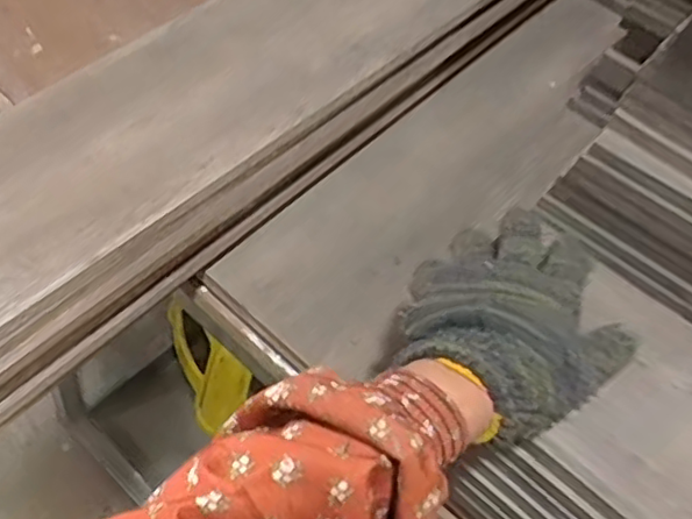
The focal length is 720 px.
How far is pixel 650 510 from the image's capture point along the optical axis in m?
0.398

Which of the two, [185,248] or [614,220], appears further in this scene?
[614,220]

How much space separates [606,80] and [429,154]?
179mm

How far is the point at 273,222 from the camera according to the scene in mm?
557

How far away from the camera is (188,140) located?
1.587ft

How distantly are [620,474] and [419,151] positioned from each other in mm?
315

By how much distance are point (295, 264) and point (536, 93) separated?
323mm

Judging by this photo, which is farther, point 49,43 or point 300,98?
point 49,43

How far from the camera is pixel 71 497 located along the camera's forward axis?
1186mm

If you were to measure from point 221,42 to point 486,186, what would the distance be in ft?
0.820

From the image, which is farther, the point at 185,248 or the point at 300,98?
the point at 300,98

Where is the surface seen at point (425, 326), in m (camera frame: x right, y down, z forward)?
(0.038, 0.037, 0.400)

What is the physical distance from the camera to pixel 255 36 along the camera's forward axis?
1.815 ft

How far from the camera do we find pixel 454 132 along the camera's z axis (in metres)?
0.670

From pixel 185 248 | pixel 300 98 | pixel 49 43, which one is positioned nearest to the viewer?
pixel 185 248

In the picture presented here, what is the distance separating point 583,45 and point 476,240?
45.8 centimetres

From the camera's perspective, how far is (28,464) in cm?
119.5

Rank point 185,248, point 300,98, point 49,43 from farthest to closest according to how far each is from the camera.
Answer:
point 49,43, point 300,98, point 185,248

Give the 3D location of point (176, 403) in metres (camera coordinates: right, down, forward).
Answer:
(-0.330, 0.276, 1.329)

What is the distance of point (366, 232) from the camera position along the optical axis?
582 millimetres

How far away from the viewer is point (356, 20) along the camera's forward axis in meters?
0.607

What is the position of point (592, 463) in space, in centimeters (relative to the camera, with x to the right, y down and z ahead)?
(12.4, 10.9, 40.4)

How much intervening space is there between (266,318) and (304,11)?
9.66 inches
